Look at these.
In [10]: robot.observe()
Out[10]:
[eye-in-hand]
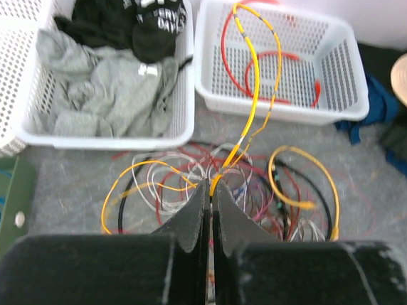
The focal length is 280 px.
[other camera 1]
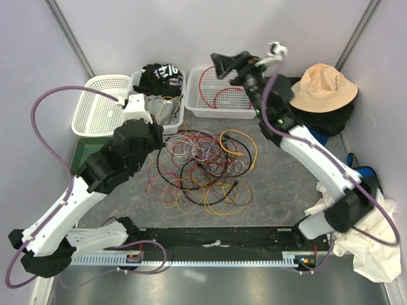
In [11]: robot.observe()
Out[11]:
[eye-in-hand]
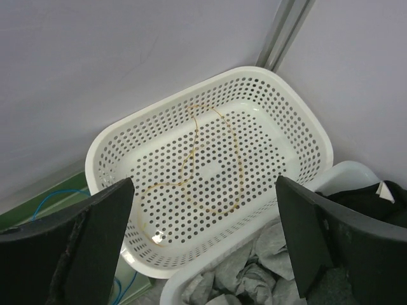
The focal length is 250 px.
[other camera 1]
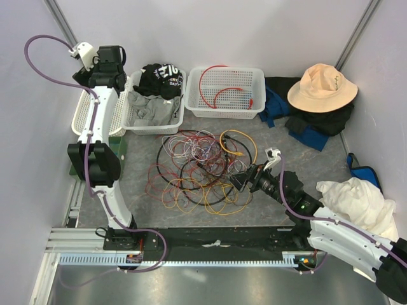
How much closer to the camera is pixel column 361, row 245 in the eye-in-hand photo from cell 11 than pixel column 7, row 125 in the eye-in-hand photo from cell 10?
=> 43.9 centimetres
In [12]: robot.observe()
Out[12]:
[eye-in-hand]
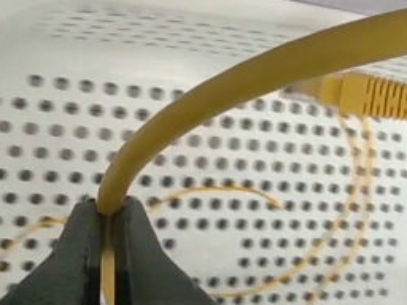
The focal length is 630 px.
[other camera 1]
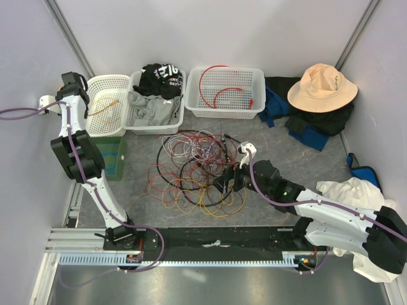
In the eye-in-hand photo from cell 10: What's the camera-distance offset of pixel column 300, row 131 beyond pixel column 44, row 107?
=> About 14.9 centimetres
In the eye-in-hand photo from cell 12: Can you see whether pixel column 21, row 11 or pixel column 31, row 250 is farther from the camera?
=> Pixel column 31, row 250
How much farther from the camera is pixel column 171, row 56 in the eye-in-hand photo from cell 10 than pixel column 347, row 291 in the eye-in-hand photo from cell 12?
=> 16.6 centimetres
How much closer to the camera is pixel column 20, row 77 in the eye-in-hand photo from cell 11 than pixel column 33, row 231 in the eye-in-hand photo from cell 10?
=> 22.3 centimetres
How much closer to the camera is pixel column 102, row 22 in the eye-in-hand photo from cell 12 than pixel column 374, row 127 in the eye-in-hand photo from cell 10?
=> 43.0 centimetres
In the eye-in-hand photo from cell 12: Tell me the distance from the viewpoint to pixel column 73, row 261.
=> About 10.1 centimetres
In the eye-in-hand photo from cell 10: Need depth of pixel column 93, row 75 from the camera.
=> About 49.0 centimetres
